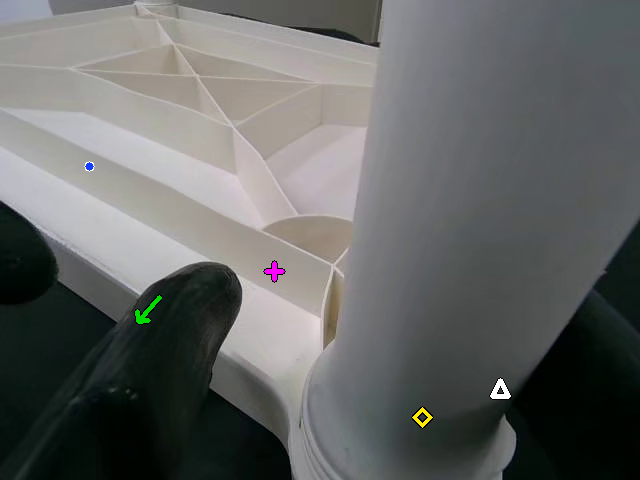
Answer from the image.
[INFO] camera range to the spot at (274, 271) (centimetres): 13.1
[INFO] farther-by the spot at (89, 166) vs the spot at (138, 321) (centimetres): 10.5
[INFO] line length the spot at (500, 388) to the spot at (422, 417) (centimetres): 1.3
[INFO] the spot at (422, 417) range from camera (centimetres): 6.3
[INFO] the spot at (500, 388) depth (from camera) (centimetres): 6.1
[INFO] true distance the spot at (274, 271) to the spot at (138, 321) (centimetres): 6.8
